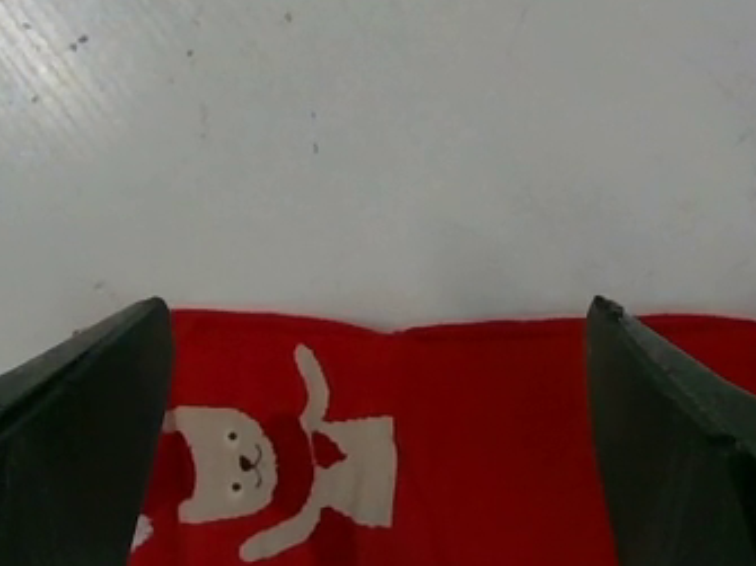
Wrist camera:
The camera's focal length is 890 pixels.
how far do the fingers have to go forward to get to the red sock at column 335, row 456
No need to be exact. 3 centimetres.
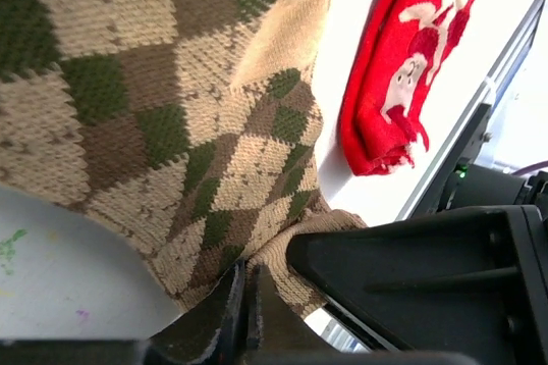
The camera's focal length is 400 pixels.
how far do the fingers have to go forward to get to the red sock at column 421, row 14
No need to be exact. 10 centimetres.
